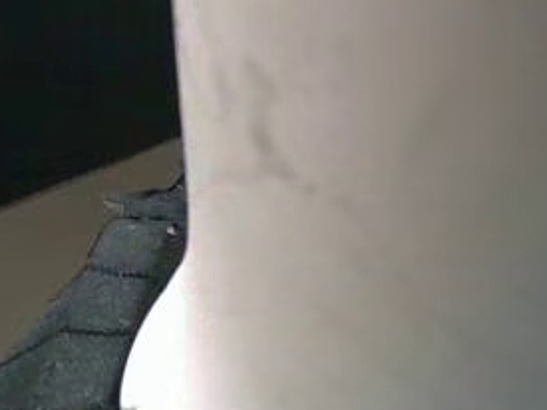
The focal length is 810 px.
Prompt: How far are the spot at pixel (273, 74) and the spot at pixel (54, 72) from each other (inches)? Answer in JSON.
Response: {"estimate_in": 8.0}

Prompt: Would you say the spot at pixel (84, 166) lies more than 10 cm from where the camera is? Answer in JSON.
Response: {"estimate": true}

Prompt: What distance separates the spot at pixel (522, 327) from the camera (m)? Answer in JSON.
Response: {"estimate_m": 0.050}

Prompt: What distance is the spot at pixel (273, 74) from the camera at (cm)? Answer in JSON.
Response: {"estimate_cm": 4.9}

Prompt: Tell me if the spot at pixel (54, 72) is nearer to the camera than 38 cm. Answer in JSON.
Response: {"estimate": true}

